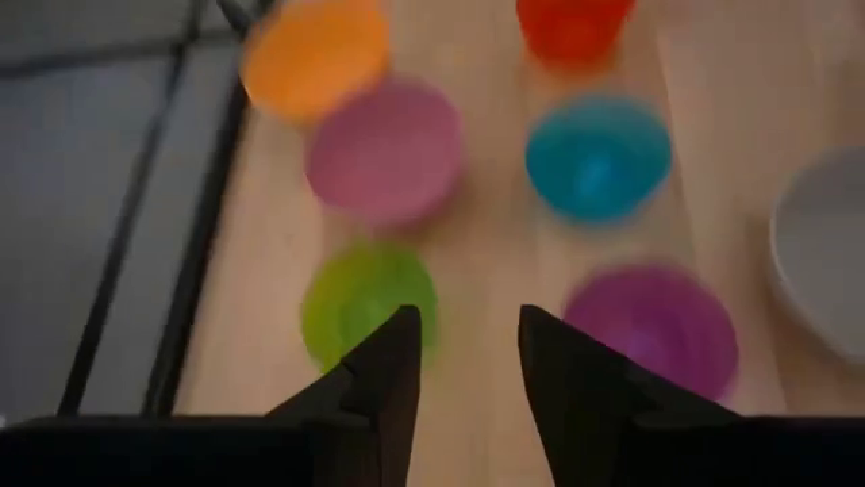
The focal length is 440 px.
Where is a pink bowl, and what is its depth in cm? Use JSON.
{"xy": [385, 146], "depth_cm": 41.8}
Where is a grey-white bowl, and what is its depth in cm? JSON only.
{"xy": [818, 217], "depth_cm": 34.7}
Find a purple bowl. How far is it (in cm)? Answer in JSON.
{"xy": [641, 309], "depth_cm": 35.1}
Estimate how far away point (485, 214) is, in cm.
41.4
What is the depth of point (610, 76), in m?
0.437
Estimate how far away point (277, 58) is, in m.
0.473
